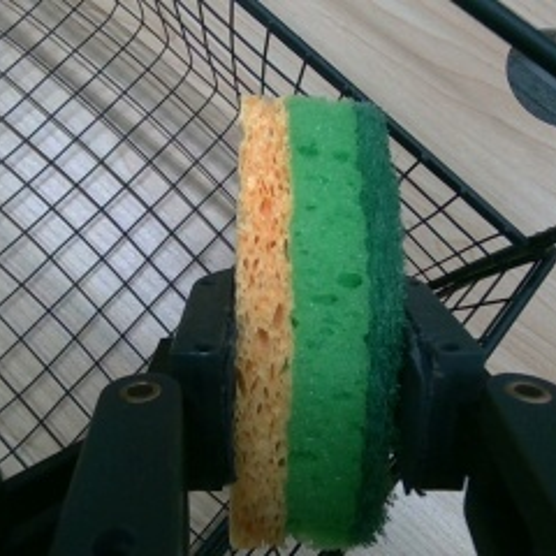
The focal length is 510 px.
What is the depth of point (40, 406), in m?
0.168
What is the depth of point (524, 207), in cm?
20.5
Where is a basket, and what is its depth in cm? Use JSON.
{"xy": [5, 142], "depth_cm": 18.7}
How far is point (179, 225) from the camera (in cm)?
18.6
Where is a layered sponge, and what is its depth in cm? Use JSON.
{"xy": [320, 260], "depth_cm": 7.8}
